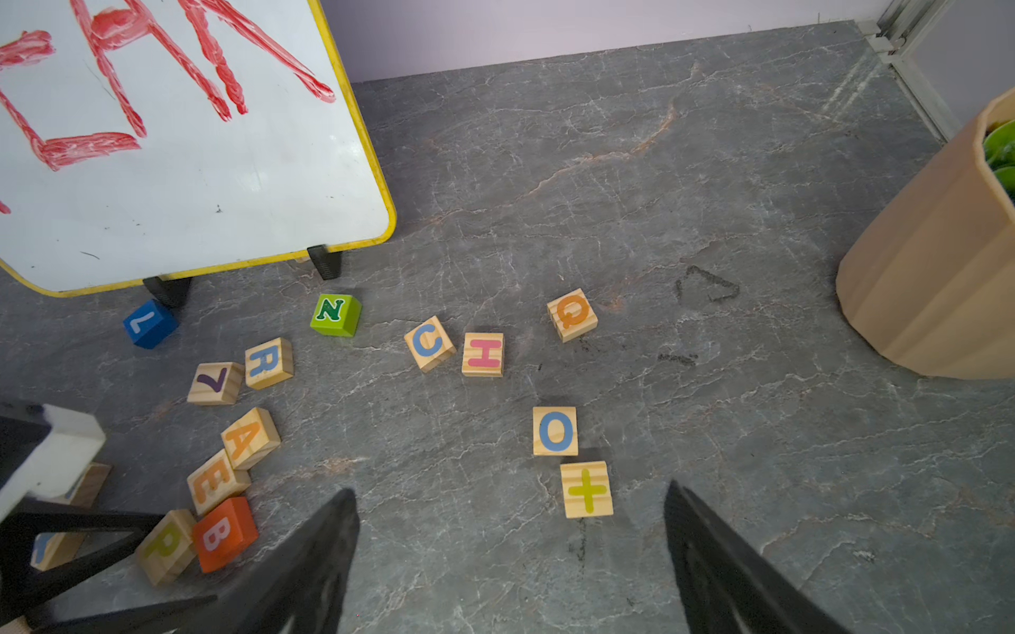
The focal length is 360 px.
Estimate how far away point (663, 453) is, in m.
0.244
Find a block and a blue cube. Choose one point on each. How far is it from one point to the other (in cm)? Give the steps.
Block: pixel (227, 531), depth ≈ 23.7 cm
Blue cube: pixel (149, 324), depth ≈ 30.9 cm
Offset across the image ≈ 17.7 cm
Depth offset = 30.9 - 23.7 = 7.2 cm
Total distance = sqrt(offset across the image^2 + depth offset^2) = sqrt(17.7^2 + 7.2^2) = 19.1 cm
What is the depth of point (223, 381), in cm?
28.3
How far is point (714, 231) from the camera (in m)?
0.309
